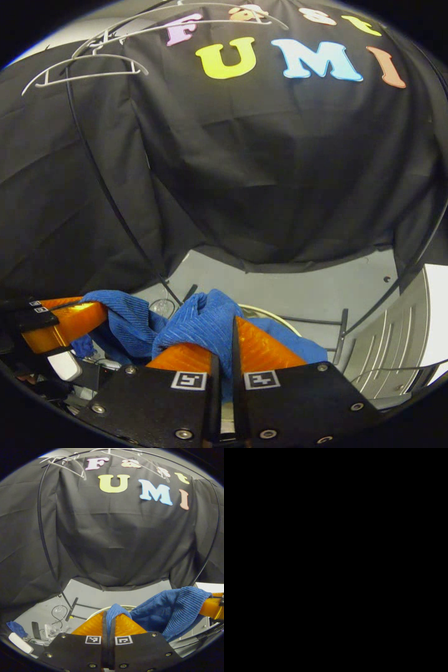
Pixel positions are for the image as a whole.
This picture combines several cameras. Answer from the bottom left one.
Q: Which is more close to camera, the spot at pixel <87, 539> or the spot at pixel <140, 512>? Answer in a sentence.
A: I'd say the spot at pixel <140, 512>.
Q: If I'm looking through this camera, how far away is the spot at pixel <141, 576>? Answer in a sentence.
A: It's 41.1 in away.
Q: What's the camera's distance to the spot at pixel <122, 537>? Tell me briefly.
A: Roughly 32.6 in.
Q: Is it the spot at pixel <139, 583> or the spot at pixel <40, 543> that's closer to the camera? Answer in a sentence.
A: The spot at pixel <40, 543> is nearer.
